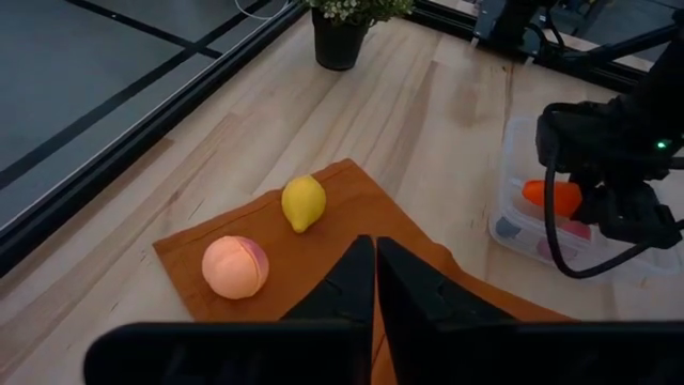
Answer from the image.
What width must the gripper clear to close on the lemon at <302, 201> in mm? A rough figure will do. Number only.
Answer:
44
